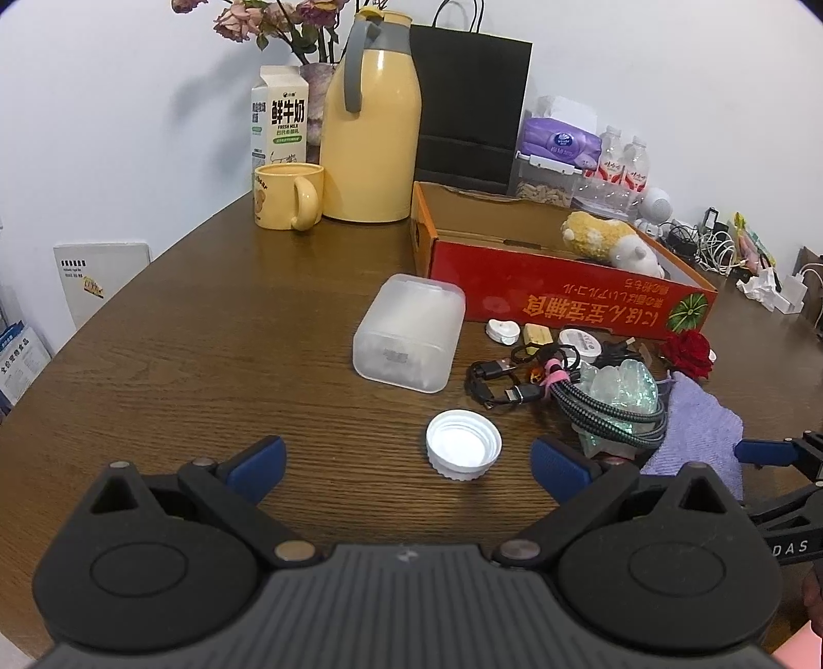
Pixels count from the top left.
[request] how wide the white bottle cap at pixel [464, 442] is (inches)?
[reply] ~1.6 inches
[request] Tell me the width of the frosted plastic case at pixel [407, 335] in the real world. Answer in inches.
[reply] ~2.4 inches
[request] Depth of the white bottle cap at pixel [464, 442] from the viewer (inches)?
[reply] ~7.9 inches
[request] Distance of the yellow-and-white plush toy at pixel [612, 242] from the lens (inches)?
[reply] ~16.0 inches
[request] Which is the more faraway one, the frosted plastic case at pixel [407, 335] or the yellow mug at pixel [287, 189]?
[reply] The yellow mug
